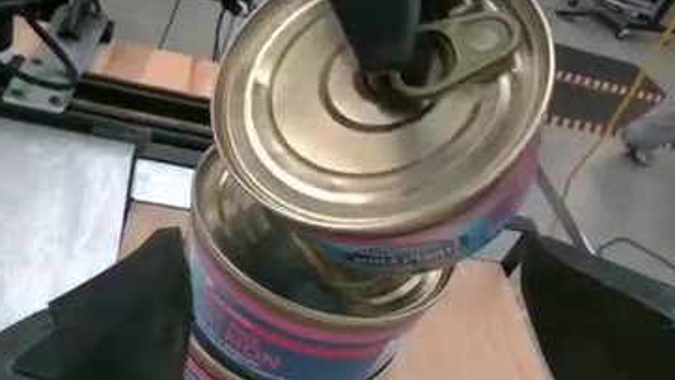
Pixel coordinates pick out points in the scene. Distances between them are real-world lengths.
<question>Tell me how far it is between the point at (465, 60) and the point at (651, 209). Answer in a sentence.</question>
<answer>It comes to 275.6 cm.</answer>
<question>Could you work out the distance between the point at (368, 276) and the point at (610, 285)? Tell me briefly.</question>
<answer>Close to 7.7 cm.</answer>
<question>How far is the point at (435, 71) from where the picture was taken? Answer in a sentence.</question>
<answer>I'd say 14.6 cm.</answer>
